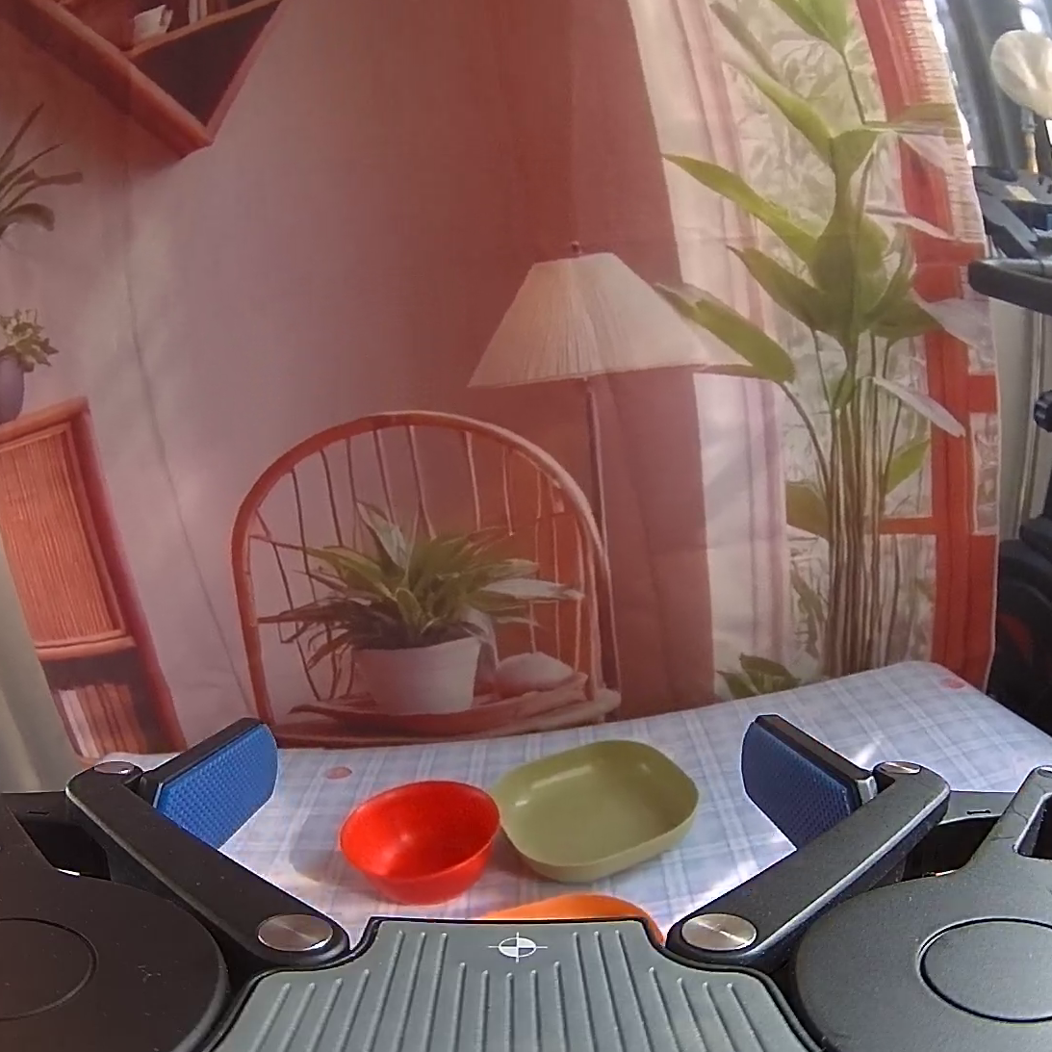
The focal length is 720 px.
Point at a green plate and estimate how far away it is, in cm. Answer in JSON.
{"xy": [587, 812], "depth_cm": 55.3}
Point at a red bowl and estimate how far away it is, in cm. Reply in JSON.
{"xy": [422, 842], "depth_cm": 52.7}
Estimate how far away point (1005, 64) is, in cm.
83.4
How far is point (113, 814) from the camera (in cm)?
7.4
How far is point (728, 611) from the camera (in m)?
0.795
